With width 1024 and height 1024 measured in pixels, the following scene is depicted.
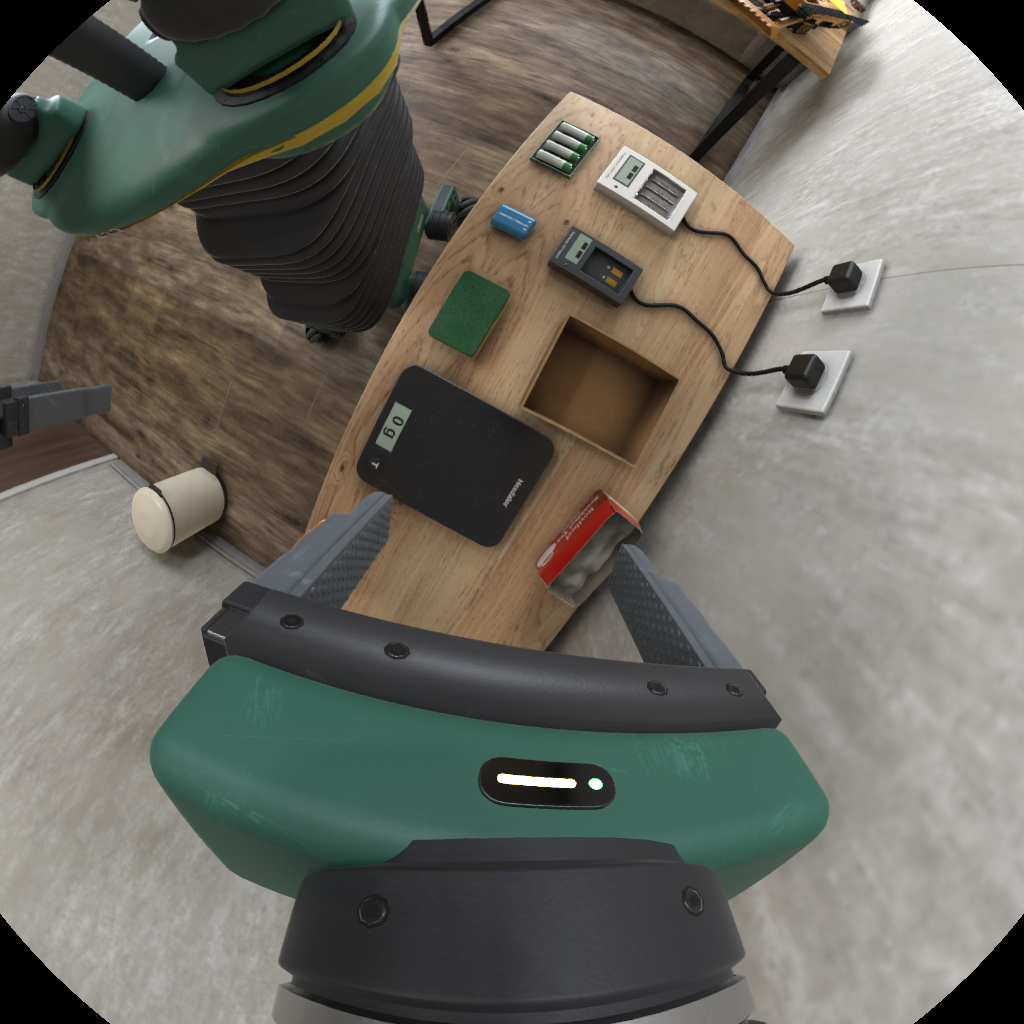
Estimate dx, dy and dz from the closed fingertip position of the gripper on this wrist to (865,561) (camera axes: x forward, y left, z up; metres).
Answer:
(0.018, -0.262, -0.021)

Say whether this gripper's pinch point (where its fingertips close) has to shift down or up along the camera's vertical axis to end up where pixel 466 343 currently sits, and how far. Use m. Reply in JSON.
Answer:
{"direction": "up", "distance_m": 0.214}

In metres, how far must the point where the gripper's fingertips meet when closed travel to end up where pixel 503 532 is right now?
0.336

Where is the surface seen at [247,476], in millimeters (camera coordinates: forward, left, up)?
(1309, 1050, 141)

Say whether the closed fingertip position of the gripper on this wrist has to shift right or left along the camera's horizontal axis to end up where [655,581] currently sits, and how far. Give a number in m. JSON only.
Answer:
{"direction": "right", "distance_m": 0.061}

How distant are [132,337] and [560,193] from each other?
6.546ft

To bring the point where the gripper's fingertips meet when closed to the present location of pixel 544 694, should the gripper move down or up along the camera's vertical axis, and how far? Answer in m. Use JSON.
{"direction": "down", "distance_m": 0.017}

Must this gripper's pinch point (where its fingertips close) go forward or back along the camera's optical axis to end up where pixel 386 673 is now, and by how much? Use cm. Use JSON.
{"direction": "back", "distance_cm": 12.7}

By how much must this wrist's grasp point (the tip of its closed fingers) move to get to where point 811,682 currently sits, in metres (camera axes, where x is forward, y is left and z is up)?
(0.017, -0.215, -0.106)

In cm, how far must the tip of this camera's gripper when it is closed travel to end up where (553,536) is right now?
36.4

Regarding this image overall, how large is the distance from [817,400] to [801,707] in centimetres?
29.2

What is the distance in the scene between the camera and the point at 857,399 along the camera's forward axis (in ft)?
0.846

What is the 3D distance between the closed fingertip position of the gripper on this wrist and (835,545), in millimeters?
266

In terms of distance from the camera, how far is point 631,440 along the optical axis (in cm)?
48.0

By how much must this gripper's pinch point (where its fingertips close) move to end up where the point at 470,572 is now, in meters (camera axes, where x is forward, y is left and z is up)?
(0.374, 0.056, -0.072)

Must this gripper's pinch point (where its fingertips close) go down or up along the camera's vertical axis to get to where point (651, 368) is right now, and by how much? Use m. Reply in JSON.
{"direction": "up", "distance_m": 0.187}

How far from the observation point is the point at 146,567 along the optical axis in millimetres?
996

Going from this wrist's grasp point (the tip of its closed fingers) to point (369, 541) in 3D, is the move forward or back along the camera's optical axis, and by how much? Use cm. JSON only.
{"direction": "back", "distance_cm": 3.7}

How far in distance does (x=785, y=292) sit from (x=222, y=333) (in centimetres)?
172.6

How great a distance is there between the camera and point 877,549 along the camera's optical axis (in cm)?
19.6
